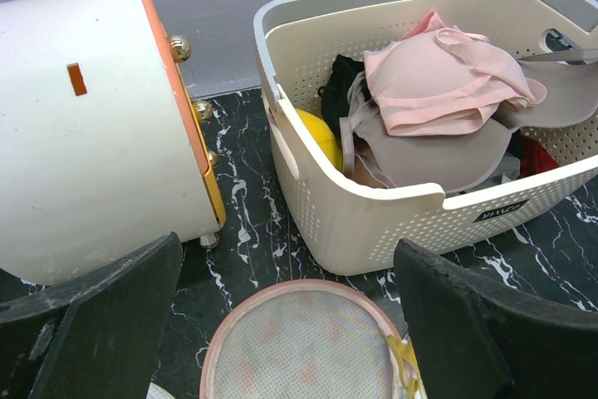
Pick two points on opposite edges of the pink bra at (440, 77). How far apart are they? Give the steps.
Physical size ≈ 14.2 cm
Edge pixels: (379, 105), (503, 50)
Size in pixels = √((503 - 379)² + (105 - 50)²) = 136 px
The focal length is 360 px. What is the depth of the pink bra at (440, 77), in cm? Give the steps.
Depth = focal length · physical size / size in pixels = 360 · 14.2 / 136 = 37.6 cm
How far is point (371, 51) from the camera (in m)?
0.422
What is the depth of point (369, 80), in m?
0.395
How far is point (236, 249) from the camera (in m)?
0.428
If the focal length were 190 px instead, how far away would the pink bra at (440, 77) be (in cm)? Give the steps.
Depth = focal length · physical size / size in pixels = 190 · 14.2 / 136 = 19.8 cm
